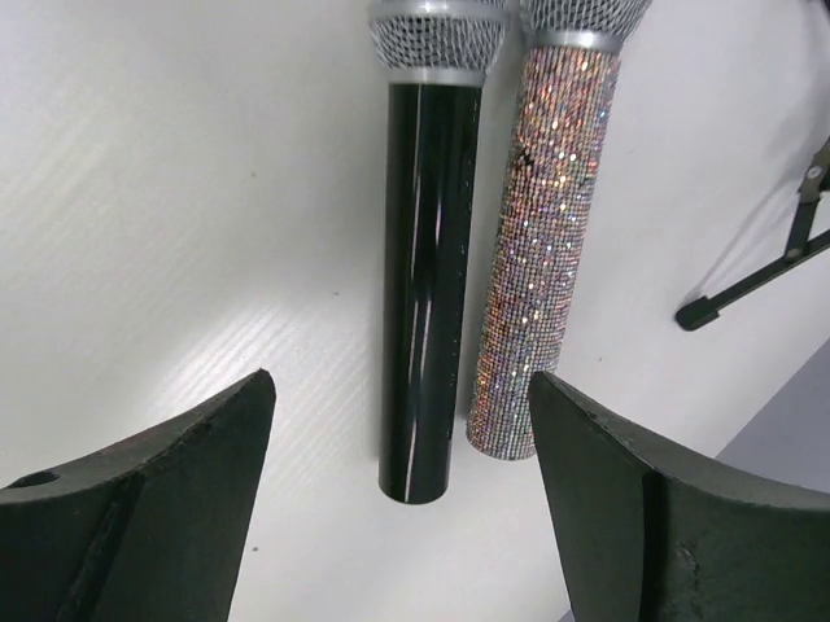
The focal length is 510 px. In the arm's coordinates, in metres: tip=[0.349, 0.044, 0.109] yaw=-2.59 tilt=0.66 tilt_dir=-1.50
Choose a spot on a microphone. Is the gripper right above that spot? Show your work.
Microphone: pixel (577, 38)
Going straight down, the gripper lands at: (334, 303)
Offset right in the picture ~ 0.085 m
Offset up in the picture ~ 0.107 m
Picture right, in the arm's axes = (cos(yaw), sin(yaw)) = (cos(-2.59), sin(-2.59)) = (-0.852, -0.524)
Picture up, in the arm's axes = (-sin(yaw), cos(yaw)) = (0.524, -0.852)
Move = offset right * picture right + offset up * picture up = 0.085 * (-0.852, -0.524) + 0.107 * (0.524, -0.852) = (-0.016, -0.136) m
Target = tip + move = (0.349, 0.044) + (-0.016, -0.136) = (0.333, -0.092) m
Distance to move = sqrt((-0.016)**2 + (-0.136)**2) = 0.137 m
Lined up (within 0.02 m)? 0.137 >= 0.02, so no
